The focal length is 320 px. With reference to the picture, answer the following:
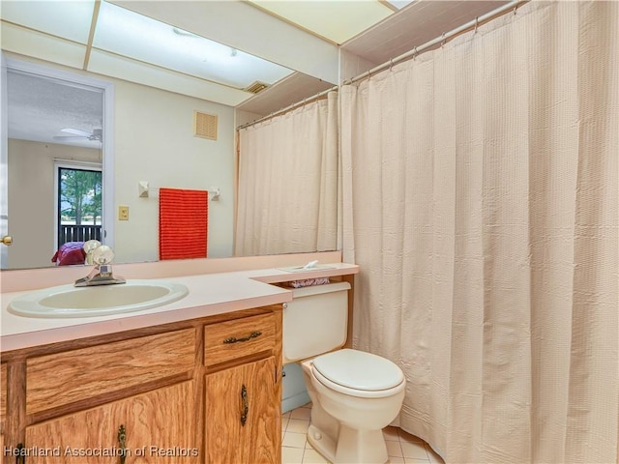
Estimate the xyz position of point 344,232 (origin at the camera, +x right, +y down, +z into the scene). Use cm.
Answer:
(22, 0, 198)

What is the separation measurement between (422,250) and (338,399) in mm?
799

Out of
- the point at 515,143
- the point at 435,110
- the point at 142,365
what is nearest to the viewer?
the point at 142,365

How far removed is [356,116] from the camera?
1.93m

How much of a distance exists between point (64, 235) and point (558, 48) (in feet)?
6.42

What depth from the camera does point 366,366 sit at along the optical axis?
4.95ft

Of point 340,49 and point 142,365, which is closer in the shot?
point 142,365

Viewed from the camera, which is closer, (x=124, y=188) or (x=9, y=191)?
(x=9, y=191)

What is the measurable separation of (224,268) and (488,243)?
3.97 feet

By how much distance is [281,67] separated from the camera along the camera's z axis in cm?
184

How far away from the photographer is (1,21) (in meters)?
1.12

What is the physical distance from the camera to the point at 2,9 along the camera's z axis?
112cm

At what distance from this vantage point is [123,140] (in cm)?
137

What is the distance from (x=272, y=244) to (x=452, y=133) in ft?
3.53

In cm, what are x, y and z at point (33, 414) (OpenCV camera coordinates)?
(-65, 43, 76)

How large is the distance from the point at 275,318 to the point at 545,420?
109cm

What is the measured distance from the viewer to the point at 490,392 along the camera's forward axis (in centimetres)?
134

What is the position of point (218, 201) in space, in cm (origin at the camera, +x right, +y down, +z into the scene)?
(-47, -16, 164)

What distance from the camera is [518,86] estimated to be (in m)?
1.26

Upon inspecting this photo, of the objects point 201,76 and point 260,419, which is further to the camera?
point 201,76

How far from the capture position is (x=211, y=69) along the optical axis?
1.62m

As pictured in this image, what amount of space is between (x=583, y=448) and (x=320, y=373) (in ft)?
3.16

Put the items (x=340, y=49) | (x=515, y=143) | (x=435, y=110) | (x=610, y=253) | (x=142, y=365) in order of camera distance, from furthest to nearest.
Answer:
(x=340, y=49), (x=435, y=110), (x=515, y=143), (x=610, y=253), (x=142, y=365)
